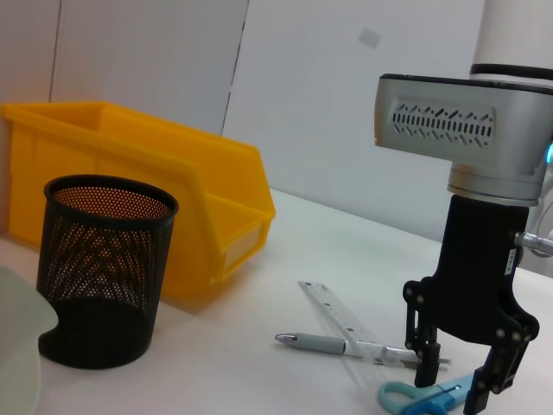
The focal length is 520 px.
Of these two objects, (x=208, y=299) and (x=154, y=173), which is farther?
(x=208, y=299)

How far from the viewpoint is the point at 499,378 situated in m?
0.313

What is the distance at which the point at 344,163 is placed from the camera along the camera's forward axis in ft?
2.743

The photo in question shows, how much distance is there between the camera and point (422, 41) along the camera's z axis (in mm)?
764

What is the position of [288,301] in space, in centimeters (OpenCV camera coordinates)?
(1.7, 8.6, 49.3)

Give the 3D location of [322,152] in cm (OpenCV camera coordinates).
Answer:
(8.4, -9.1, 84.1)

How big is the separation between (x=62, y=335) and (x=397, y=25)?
0.639 meters

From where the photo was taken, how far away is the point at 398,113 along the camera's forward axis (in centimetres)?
30.6

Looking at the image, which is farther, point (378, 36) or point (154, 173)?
point (378, 36)

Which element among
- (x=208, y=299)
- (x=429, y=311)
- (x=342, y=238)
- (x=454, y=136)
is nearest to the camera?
(x=454, y=136)

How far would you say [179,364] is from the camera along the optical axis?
36.2 cm

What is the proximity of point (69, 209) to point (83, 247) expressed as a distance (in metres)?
0.025

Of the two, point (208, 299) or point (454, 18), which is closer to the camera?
point (208, 299)

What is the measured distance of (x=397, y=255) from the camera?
0.697 m

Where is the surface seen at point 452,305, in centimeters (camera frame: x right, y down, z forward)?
(10.9, 5.8, 31.8)

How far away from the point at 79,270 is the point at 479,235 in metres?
0.235

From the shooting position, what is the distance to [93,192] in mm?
370

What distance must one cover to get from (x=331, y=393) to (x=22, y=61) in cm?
36.7

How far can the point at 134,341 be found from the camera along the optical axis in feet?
1.146

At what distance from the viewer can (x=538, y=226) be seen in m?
2.145

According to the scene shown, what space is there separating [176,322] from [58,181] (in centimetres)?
14.2

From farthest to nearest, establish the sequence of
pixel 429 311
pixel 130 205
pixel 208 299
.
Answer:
pixel 208 299
pixel 130 205
pixel 429 311

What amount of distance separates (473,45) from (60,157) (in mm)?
585
